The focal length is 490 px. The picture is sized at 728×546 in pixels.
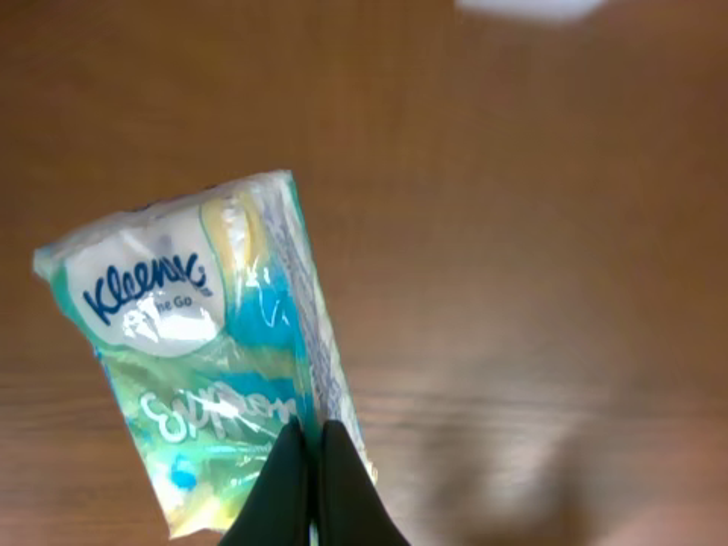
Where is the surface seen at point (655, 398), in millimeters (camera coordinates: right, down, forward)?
(225, 97, 402)

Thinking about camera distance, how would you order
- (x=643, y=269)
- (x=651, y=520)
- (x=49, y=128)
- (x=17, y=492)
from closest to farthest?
(x=49, y=128), (x=17, y=492), (x=643, y=269), (x=651, y=520)

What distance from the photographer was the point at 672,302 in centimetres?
39.3

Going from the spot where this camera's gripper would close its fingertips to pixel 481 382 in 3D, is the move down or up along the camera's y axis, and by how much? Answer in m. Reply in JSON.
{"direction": "down", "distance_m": 0.043}

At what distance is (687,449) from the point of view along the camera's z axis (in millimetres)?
420

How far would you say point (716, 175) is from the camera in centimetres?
38.8

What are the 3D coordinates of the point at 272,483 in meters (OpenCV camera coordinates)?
(-0.013, 0.030, 0.068)

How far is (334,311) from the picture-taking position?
0.316 meters

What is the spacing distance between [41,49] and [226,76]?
0.098 m

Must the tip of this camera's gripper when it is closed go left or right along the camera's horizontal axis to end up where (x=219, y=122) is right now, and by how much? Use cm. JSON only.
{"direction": "left", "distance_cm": 7.5}

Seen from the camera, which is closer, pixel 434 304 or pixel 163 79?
pixel 163 79

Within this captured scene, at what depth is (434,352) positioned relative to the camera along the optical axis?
0.341 m

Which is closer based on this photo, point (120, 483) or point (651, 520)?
point (120, 483)

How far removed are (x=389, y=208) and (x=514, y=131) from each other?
10.0cm

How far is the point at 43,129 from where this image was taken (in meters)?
0.253

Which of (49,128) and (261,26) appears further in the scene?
(261,26)

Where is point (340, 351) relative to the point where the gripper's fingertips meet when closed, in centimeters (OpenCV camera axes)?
(-0.6, 1.7, 22.5)

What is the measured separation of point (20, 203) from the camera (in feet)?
0.835

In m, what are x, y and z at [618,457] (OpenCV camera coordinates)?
(0.197, 0.144, 0.401)

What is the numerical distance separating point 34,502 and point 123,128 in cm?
23.1

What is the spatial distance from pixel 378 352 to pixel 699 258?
261mm

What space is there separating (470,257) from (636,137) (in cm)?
14.8

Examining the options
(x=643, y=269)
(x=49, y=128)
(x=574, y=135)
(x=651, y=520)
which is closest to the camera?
(x=49, y=128)

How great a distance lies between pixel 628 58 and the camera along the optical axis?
35.2 centimetres

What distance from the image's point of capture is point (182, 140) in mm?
275

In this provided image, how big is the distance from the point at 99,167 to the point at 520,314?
0.945 feet

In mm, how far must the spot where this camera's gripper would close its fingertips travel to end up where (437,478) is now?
291
